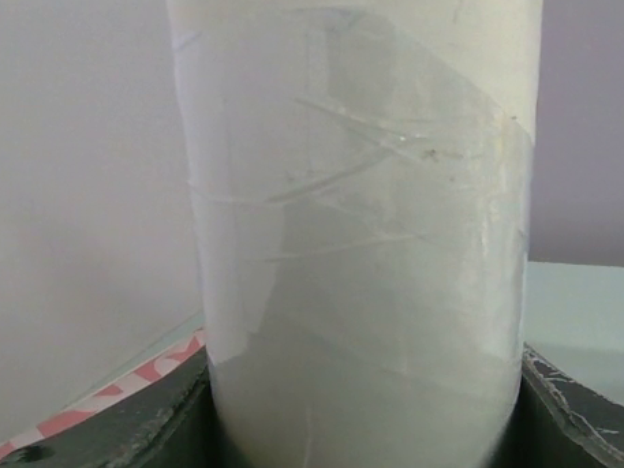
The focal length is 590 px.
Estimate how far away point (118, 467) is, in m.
0.069
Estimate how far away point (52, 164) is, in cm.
70.0
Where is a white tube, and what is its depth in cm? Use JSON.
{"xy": [358, 42], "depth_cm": 7.2}
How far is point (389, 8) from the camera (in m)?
0.071
